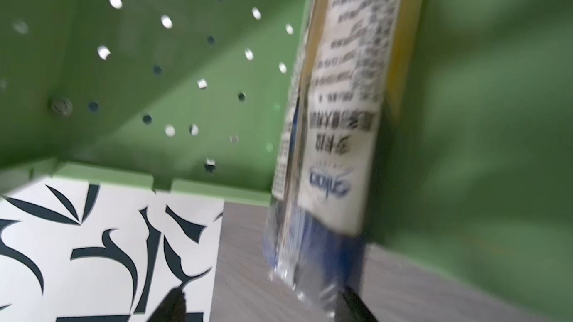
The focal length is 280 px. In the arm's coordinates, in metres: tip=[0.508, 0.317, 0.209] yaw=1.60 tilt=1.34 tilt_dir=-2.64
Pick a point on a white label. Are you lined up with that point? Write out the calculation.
White label: pixel (350, 72)
Going straight down, the gripper lands at: (533, 314)
Error right in the picture ≈ 0.034 m, ignoring height (the point only appears left of the landing spot because of the viewpoint)
Error up in the picture ≈ 0.084 m
Picture right, in the arm's axes = (cos(yaw), sin(yaw)) = (cos(1.60), sin(1.60)) = (-0.029, 1.000)
Picture up, in the arm's axes = (-sin(yaw), cos(yaw)) = (-1.000, -0.029)
Move = error right × picture right + error up × picture up = 0.034 × (-0.029, 1.000) + 0.084 × (-1.000, -0.029) = (-0.085, 0.032) m
Target = tip + move = (0.508, 0.317) + (-0.085, 0.032) = (0.423, 0.349) m
Distance to move = √((-0.085)² + 0.032²) = 0.091 m
Lined up (within 0.02 m)? 0.091 ≥ 0.02, so no
